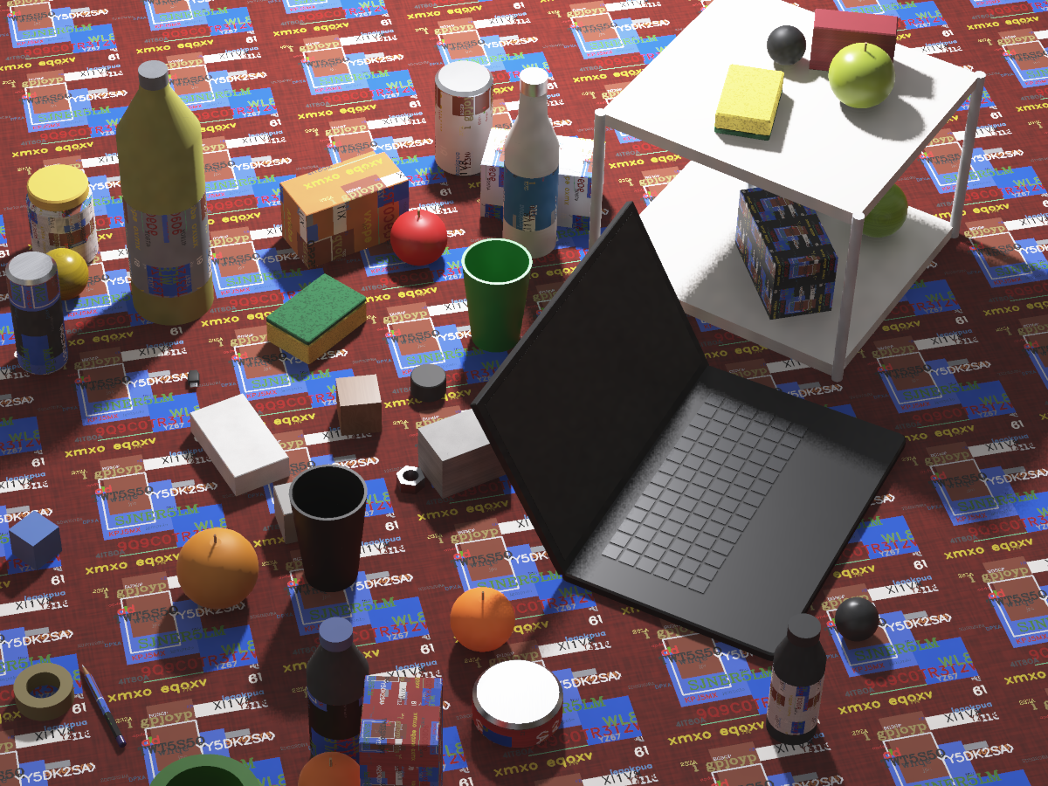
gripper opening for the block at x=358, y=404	0.05 meters.
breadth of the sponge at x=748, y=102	0.06 meters.
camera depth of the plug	2.92 meters.
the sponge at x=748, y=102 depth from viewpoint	2.89 meters.
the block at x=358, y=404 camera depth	2.85 meters.
